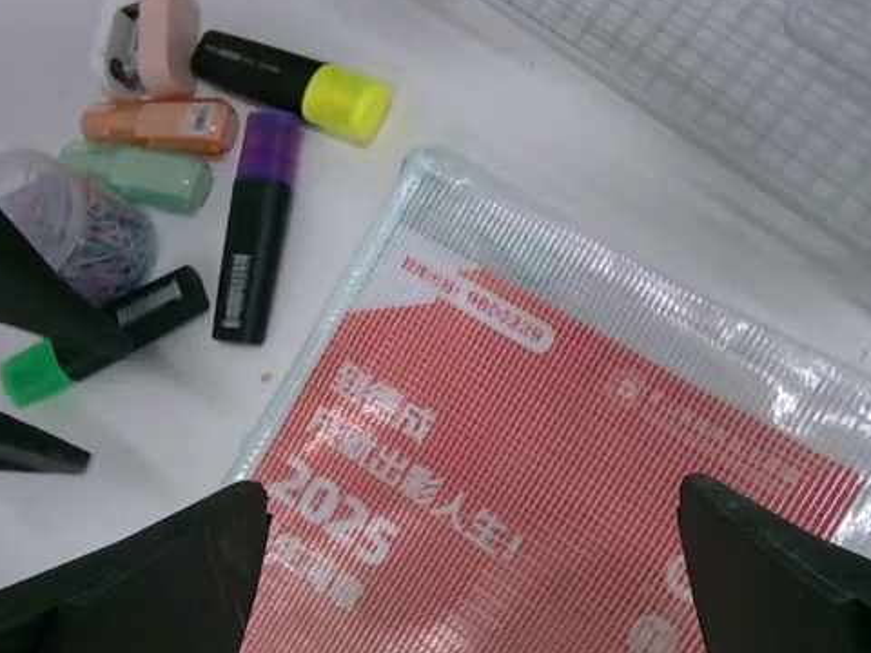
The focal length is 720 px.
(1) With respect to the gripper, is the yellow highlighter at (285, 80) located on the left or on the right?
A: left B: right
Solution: A
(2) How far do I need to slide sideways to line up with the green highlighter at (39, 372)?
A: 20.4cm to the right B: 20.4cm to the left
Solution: B
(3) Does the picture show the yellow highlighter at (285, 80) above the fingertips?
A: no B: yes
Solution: B
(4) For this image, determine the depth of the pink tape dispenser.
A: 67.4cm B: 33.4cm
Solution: B
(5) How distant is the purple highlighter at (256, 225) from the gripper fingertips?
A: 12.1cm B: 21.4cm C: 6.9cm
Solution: B
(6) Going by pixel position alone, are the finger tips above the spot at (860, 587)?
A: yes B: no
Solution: A
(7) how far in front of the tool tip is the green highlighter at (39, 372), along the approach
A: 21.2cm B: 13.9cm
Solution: B
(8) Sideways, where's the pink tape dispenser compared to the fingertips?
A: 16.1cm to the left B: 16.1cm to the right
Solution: A
